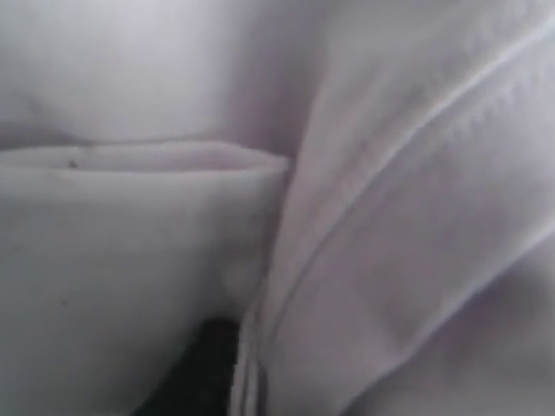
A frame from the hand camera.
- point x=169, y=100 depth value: 4.0 inches.
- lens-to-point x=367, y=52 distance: 4.0 inches.
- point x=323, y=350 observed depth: 3.7 inches.
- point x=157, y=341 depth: 4.3 inches.
